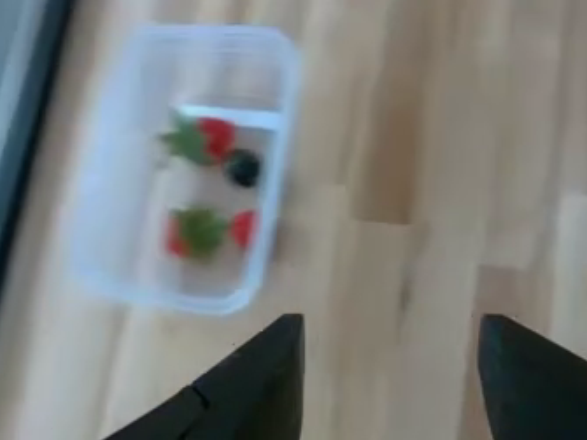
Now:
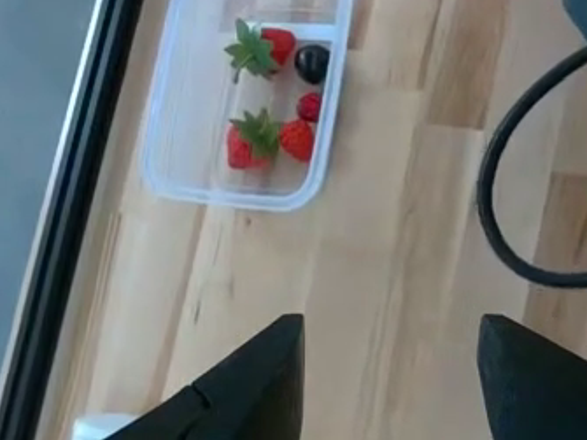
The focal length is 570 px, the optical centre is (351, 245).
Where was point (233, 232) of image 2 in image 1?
[157, 343]
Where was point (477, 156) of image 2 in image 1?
[404, 250]
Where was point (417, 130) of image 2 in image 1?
[344, 226]
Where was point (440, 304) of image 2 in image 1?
[374, 408]
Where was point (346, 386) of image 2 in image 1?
out of view
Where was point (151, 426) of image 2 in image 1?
on the gripper
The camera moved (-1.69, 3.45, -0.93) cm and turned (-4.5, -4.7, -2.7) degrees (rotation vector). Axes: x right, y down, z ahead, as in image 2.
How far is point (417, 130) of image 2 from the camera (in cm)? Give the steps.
In image 1: (344, 226)
Lens distortion: small
Without the rotation = (344, 226) rotated by (4.5, 4.7, 2.7) degrees = (393, 182)
Disparity in y = 182 - 130 = 52 px
Pixels from centre = 182 - 245 = -63 px
Depth = (focal length * move down - pixels from centre * move ahead) / disparity = (570 * 3.45 - (-63) * (-0.93)) / 52 = (1966.5 - 58.59) / 52 = 1907.91 / 52 = 36.7 cm
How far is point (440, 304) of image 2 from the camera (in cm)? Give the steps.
In image 1: (374, 408)
Lens distortion: small
Without the rotation = (374, 408) rotated by (4.5, 4.7, 2.7) degrees = (414, 363)
Disparity in y = 363 - 304 = 59 px
Pixels from centre = 363 - 245 = 118 px
Depth = (focal length * move down - pixels from centre * move ahead) / disparity = (570 * 3.45 - 118 * (-0.93)) / 59 = (1966.5 - (-109.74)) / 59 = 2076.24 / 59 = 35.2 cm
